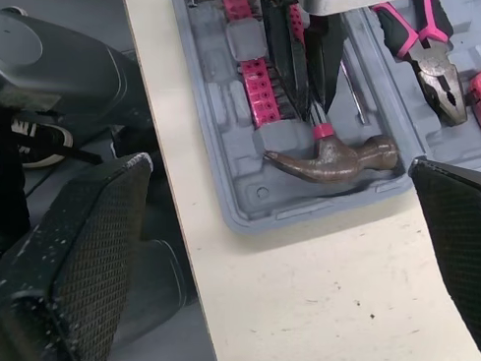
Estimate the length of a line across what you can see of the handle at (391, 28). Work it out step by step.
True size ≈ 1.7 cm
Opposite edges: (384, 35), (404, 18)
Apparent size = √((404 − 384)² + (35 − 18)²) = 26 px
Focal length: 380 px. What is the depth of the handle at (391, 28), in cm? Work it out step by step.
Distance = focal length × true size ÷ apparent size = 380 × 1.7 ÷ 26 = 24.8 cm
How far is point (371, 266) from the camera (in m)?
0.231
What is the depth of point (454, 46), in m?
0.267
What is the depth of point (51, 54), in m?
0.361
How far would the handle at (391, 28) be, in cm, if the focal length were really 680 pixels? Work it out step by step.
Distance = focal length × true size ÷ apparent size = 680 × 1.7 ÷ 26 = 44.5 cm
